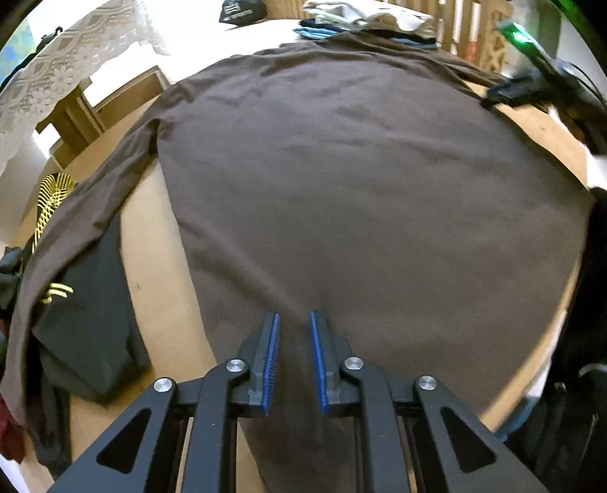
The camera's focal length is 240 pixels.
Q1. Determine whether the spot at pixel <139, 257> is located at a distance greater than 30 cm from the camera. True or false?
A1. False

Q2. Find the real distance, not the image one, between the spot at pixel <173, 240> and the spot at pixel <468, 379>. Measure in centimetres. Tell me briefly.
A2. distance from the spot at pixel <173, 240> to the spot at pixel <468, 379> is roughly 23.0 cm

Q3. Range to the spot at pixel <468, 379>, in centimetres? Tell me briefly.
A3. The camera sees the spot at pixel <468, 379> at a depth of 10.0 cm.

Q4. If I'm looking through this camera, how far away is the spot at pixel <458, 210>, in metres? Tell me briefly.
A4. From the viewpoint of this photo, the spot at pixel <458, 210> is 0.148 m away.

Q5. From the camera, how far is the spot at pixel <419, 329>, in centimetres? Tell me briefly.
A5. The camera sees the spot at pixel <419, 329> at a depth of 11.8 cm.

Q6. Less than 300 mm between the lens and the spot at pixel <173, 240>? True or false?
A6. True

